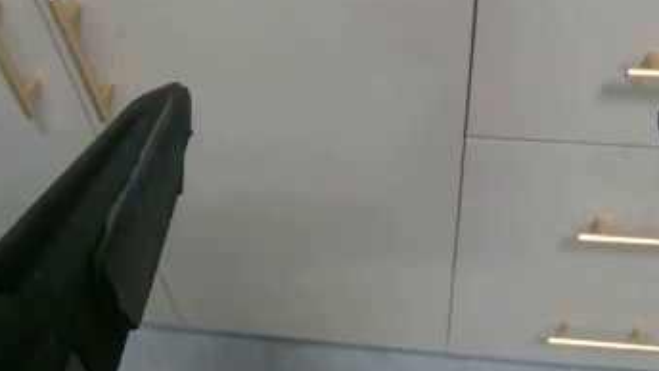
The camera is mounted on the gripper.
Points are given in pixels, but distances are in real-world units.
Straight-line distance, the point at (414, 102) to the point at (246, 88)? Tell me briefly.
Somewhere around 16.5 centimeters.
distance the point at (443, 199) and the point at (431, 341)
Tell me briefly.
It comes to 32.5 centimeters.
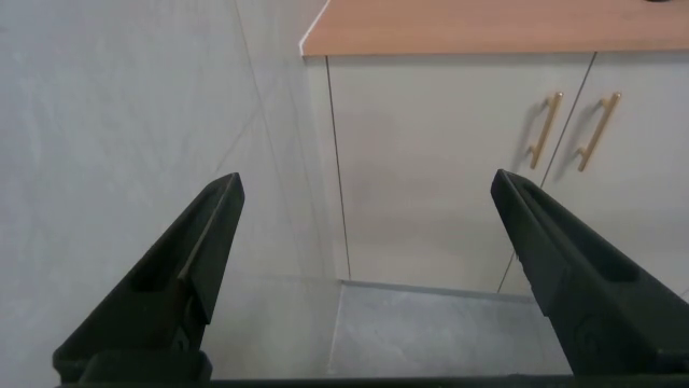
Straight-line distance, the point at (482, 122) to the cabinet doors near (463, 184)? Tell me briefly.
Somewhere around 15.1 centimeters.
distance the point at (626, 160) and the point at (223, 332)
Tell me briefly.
It comes to 72.5 centimeters.
